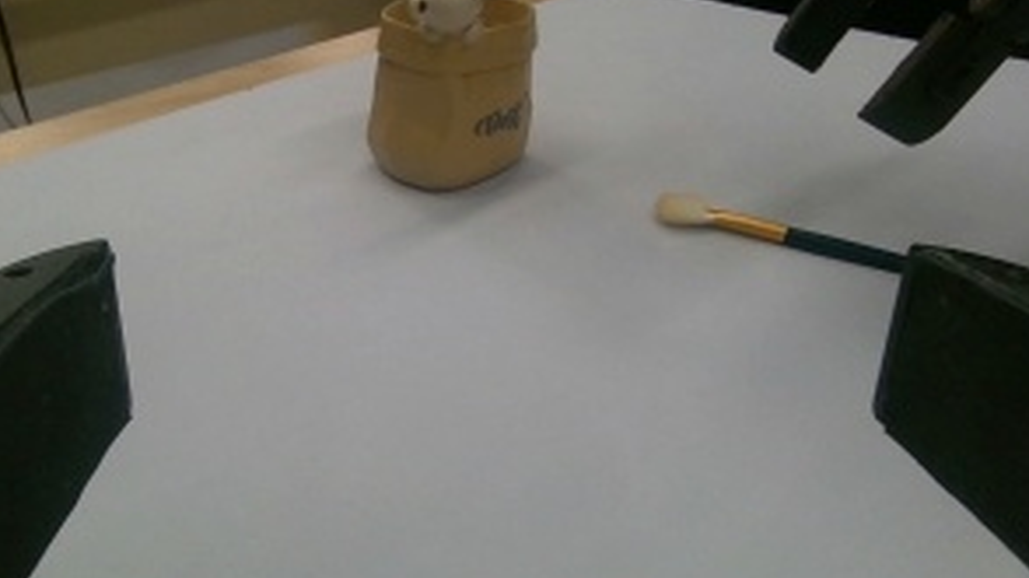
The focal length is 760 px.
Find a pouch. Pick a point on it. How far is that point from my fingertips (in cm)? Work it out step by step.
Where the fingertips would meet: at (488, 273), depth ≈ 11.2 cm
Pouch: at (449, 103), depth ≈ 35.0 cm
Ahead = object depth - fingertip depth = 35.0 - 11.2 = 23.8 cm
Right of the fingertips ≈ 0.3 cm
Down from the fingertips ≈ -7.4 cm
Total distance = sqrt(ahead^2 + right^2 + down^2) = sqrt(23.8^2 + 0.3^2 + (-7.4)^2) = 24.9 cm
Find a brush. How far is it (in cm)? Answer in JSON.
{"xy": [768, 229], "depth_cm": 32.9}
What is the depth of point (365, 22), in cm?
193.5
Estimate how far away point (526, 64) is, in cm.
36.5
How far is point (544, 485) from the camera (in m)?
0.224
